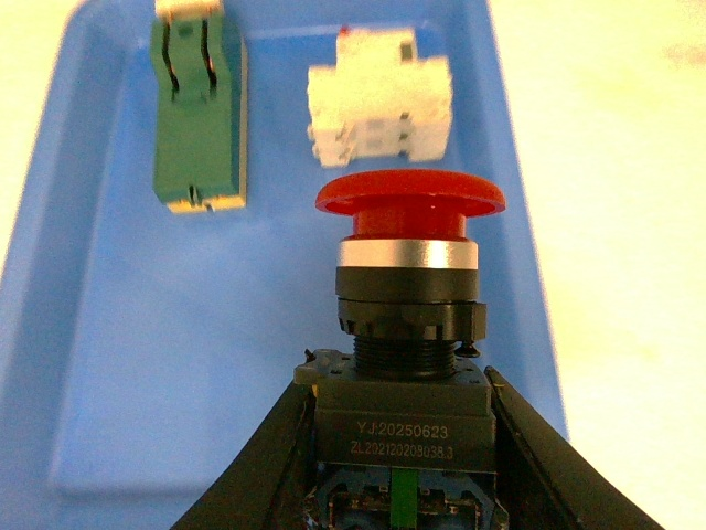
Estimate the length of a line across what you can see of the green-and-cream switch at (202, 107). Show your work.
Physical size ≈ 4.9 cm
Opposite edges: (158, 107), (246, 107)
Size in pixels = 246 − 158 = 88 px
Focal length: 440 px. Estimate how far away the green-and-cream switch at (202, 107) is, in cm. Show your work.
Distance from the camera = focal length × physical size ÷ size in pixels = 440 × 4.9 ÷ 88 = 24.5 cm
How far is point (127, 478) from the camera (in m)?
0.208
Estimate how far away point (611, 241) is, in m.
0.238
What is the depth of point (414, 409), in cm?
7.6
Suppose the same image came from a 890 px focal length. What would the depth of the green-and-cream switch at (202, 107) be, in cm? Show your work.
Distance from the camera = focal length × physical size ÷ size in pixels = 890 × 4.9 ÷ 88 = 49.6 cm
